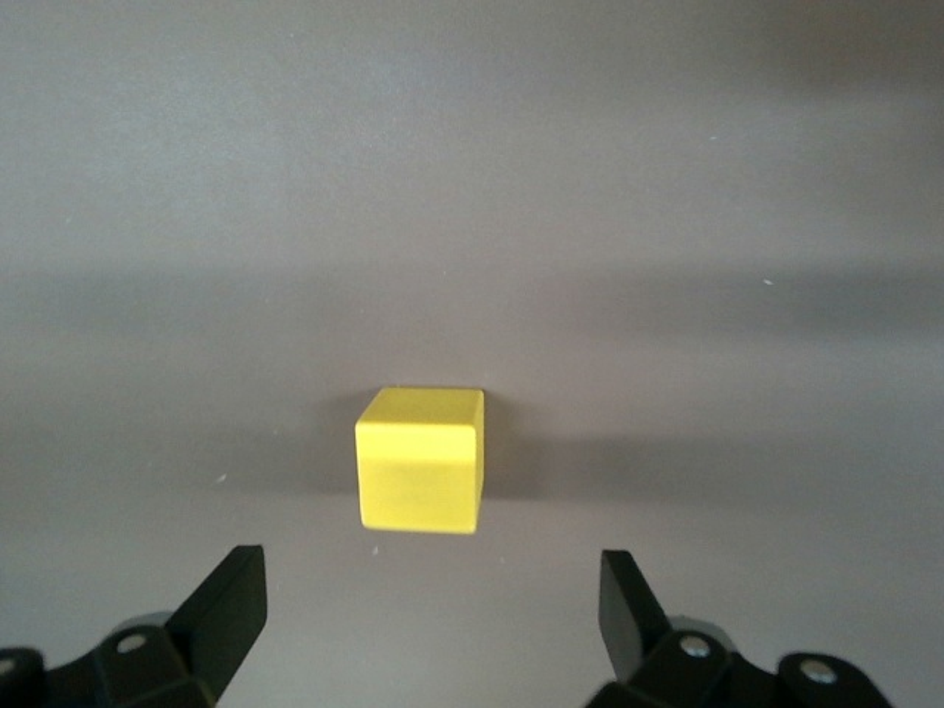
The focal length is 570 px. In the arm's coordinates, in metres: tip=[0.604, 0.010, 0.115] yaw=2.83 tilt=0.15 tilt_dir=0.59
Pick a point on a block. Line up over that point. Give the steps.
Block: at (421, 435)
Spot straight below the gripper: (463, 460)
Offset right in the image: about -0.018 m
Offset up in the image: about 0.010 m
Image right, in the arm's axes = (cos(yaw), sin(yaw)) = (cos(2.83), sin(2.83)) = (-0.952, 0.307)
Image up, in the arm's axes = (-sin(yaw), cos(yaw)) = (-0.307, -0.952)
Move = offset right * image right + offset up * image up = -0.018 * (-0.952, 0.307) + 0.010 * (-0.307, -0.952) = (0.014, -0.015) m
Target = tip + move = (0.604, 0.010) + (0.014, -0.015) = (0.618, -0.005) m
Length of the move = sqrt(0.014^2 + (-0.015)^2) = 0.021 m
Lined up to begin with (within 0.02 m)? 0.021 >= 0.02, so no
